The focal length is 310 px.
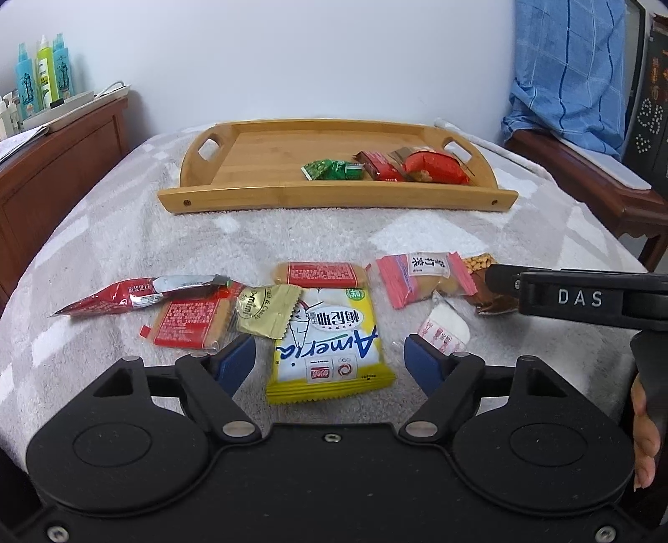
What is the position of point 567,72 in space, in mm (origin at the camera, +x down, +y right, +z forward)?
(-496, 613, 518)

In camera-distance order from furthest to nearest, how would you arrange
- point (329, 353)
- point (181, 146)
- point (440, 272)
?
point (181, 146) → point (440, 272) → point (329, 353)

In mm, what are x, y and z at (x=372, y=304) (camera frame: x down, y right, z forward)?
(28, 27, 209)

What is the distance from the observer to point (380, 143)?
43.6 cm

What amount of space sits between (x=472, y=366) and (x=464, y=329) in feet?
0.377

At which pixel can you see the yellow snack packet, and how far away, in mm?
[328, 338], 181 mm

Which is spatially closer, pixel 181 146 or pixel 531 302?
pixel 531 302

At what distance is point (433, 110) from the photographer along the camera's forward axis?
0.687m

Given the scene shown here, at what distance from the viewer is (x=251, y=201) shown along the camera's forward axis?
0.282m

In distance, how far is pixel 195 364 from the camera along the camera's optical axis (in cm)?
9.0

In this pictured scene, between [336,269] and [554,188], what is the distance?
16.64 inches

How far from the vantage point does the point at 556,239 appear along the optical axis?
295 millimetres

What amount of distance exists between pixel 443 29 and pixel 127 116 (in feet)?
2.610

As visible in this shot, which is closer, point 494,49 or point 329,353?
point 329,353

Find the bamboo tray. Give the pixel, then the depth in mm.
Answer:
(338, 196), 289 mm

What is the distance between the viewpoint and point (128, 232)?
10.65 inches

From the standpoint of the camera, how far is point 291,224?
27.8 cm

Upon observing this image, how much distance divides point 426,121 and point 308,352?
0.717 metres

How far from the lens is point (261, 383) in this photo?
0.557 feet
